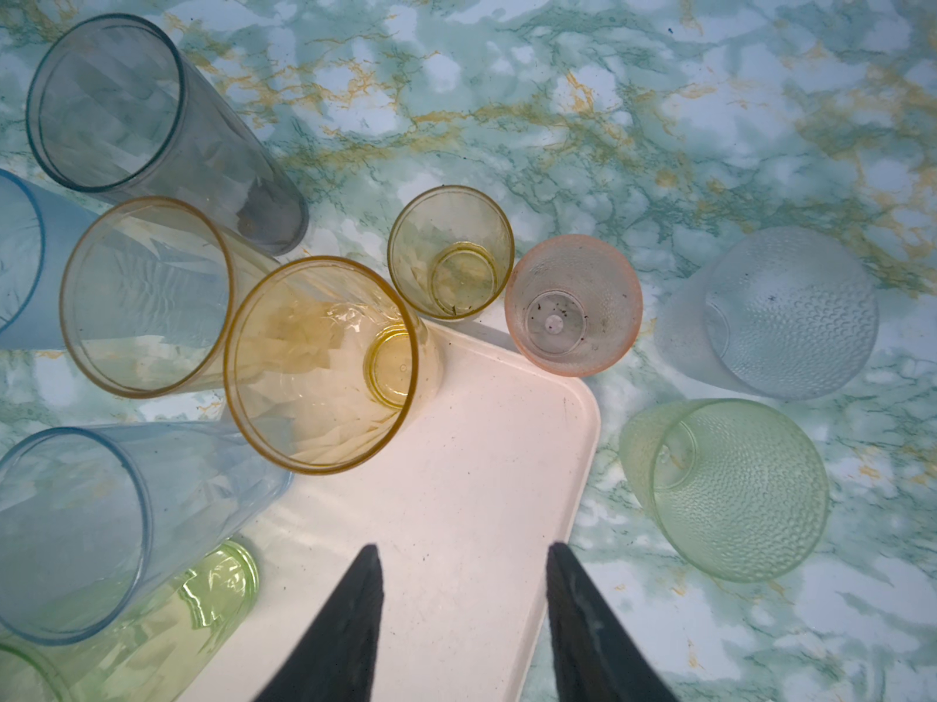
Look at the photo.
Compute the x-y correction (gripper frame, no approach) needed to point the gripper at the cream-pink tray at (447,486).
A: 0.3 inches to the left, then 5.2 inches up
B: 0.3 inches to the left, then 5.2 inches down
B: 0.3 inches to the left, then 5.2 inches down
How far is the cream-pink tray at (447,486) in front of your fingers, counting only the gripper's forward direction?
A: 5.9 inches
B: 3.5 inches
A: 5.9 inches
